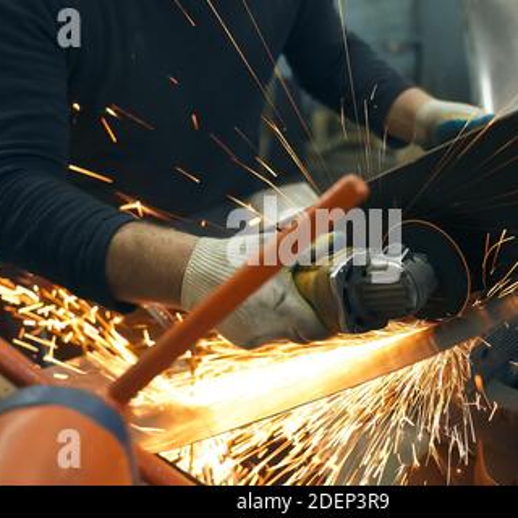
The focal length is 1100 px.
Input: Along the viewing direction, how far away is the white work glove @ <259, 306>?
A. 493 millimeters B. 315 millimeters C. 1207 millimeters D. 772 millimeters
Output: C.
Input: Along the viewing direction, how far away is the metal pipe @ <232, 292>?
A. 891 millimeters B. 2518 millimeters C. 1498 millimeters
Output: A.
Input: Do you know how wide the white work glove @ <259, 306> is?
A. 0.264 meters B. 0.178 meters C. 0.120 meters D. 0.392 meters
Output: C.
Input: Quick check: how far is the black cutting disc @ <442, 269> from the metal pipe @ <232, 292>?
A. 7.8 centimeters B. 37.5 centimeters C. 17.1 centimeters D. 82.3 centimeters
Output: B.
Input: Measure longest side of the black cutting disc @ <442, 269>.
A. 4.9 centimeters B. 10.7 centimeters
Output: B.
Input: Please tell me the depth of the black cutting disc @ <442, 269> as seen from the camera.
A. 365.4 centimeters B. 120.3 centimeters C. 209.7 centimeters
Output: B.
